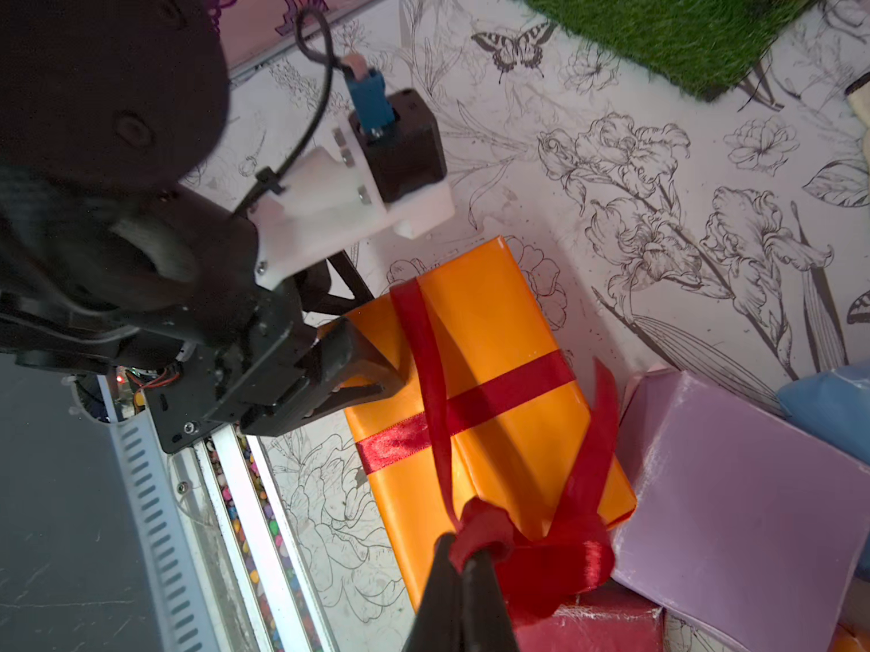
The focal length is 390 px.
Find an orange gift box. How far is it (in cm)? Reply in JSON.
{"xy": [489, 309], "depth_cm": 24.6}
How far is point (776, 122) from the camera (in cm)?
36.9
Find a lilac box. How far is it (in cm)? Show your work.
Position in the image: (740, 499)
Edge pixels: (680, 618), (786, 422)
Span in the image = sqrt((786 - 680)^2 + (618 - 422)^2) = 223 px
True span: about 13.2 cm
Depth = focal length * true span / span in the image = 390 * 13.2 / 223 = 23.1 cm
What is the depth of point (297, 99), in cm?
43.0
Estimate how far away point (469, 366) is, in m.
0.239
